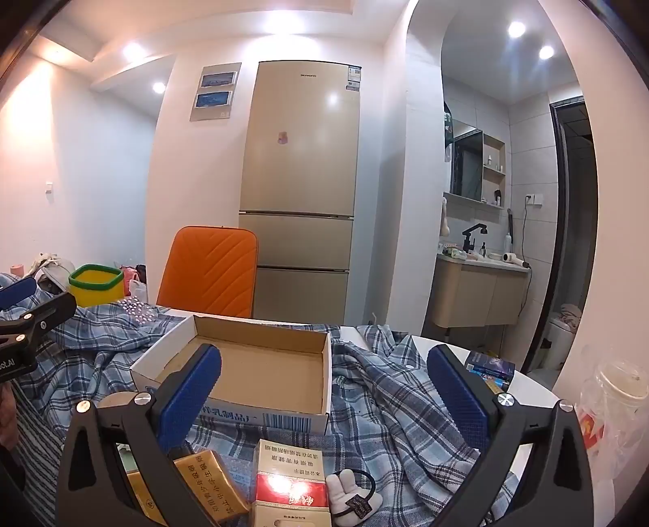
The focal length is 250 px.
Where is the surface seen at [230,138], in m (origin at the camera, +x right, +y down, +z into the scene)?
(-0.639, -0.919, 1.429)

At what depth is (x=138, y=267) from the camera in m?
2.450

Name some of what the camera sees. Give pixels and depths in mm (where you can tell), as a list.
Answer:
- cigarette packs [290,483]: 136 mm
- plush hair tie [352,493]

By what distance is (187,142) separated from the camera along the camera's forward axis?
1.403 meters

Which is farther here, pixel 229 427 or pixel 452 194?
pixel 452 194

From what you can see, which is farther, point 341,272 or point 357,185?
point 357,185

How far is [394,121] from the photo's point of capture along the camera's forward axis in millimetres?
1255

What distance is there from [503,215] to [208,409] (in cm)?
226.1

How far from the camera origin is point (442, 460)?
0.562ft

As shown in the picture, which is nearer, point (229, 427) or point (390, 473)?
point (390, 473)

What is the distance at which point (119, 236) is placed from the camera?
7.717 ft

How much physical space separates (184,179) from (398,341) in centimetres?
171.4

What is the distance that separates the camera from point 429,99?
3.449 ft

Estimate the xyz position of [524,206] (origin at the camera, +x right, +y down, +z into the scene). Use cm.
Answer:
(161.0, -54.3, 147.3)

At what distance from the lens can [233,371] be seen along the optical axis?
321 mm

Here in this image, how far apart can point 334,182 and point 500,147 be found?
1.646 m

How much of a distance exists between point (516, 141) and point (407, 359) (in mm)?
2276

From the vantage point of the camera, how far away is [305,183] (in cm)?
105.5
